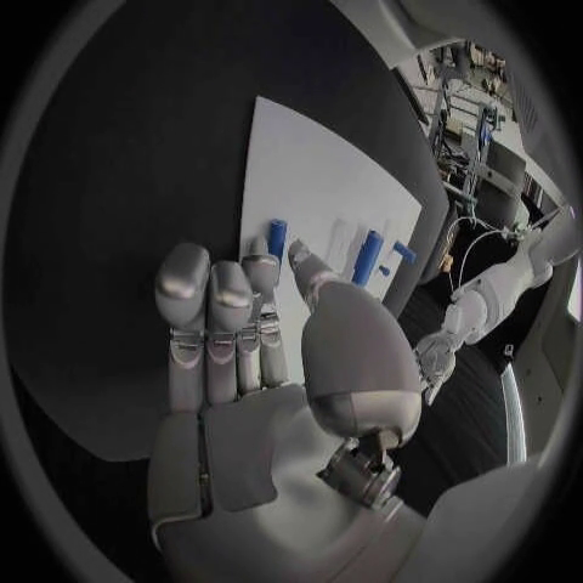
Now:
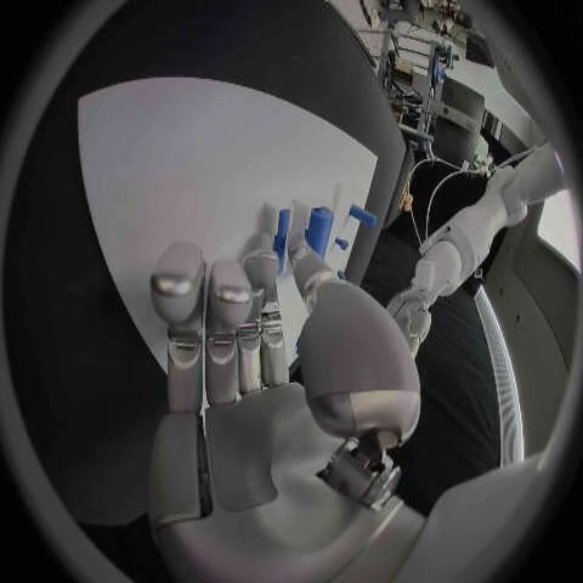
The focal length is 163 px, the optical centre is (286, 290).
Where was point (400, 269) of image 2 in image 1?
[432, 328]
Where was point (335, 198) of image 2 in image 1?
[385, 230]
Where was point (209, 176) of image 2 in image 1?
[315, 182]
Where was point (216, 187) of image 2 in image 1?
[317, 190]
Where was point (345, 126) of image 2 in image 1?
[398, 175]
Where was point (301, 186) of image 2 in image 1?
[364, 211]
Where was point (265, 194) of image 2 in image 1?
[342, 208]
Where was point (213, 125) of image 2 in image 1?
[324, 152]
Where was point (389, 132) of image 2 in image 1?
[434, 187]
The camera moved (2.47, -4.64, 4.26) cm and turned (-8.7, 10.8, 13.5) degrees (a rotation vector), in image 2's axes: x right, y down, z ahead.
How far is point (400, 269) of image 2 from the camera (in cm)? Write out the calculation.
Match in image 1: (432, 328)
Lens distortion: too large to triangulate
Estimated depth ~ 157.8 cm
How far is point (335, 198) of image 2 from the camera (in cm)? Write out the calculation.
Match in image 1: (385, 230)
Lens distortion: too large to triangulate
Estimated depth ~ 19.0 cm
